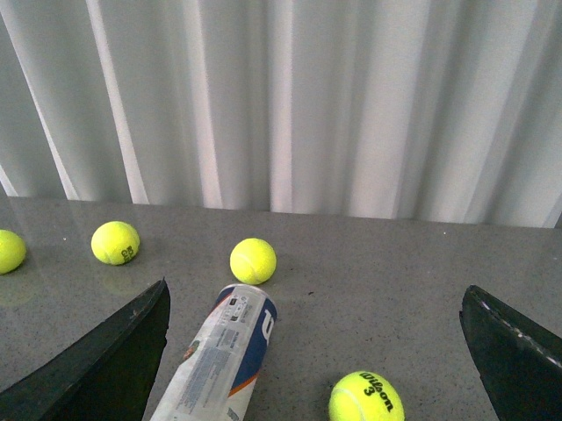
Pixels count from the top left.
How much space is there between your fingertips and the tennis can?
Answer:
251mm
